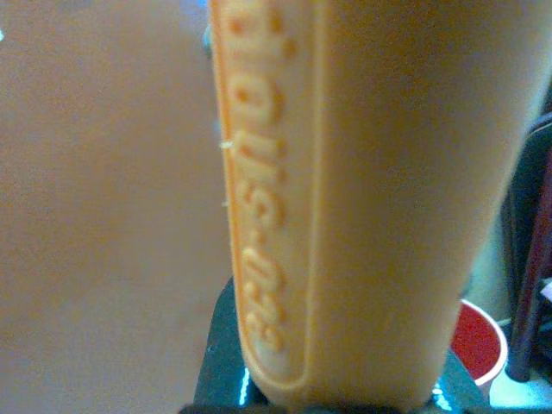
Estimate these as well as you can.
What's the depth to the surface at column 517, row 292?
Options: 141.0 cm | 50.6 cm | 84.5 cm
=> 84.5 cm
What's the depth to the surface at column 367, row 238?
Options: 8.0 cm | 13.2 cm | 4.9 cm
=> 4.9 cm
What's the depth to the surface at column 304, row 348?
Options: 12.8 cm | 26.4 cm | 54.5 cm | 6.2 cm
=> 6.2 cm
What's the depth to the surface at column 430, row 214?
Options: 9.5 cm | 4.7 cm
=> 4.7 cm
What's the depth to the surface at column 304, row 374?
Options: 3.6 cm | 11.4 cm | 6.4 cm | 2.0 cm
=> 6.4 cm
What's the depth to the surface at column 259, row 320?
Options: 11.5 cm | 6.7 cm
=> 6.7 cm
